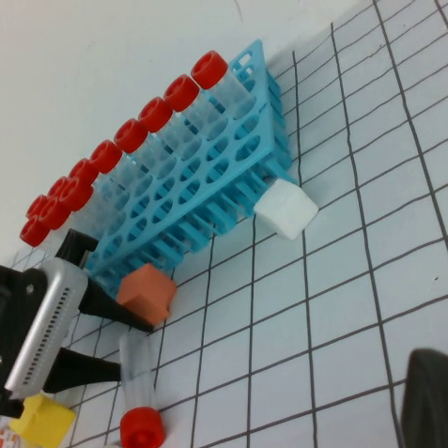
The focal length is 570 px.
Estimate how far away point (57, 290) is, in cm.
35.4
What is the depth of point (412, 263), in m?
0.342
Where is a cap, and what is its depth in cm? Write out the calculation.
Pixel: (209, 68)
Edges: (196, 82), (221, 57)
Apparent span = sqrt((221 - 196)^2 + (82 - 57)^2) = 35 px
Actual span: about 2.8 cm
Depth = focal length * actual span / apparent span = 570 * 2.8 / 35 = 45.6 cm
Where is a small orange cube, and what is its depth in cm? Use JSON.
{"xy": [147, 290], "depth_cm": 46.6}
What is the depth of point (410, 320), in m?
0.319
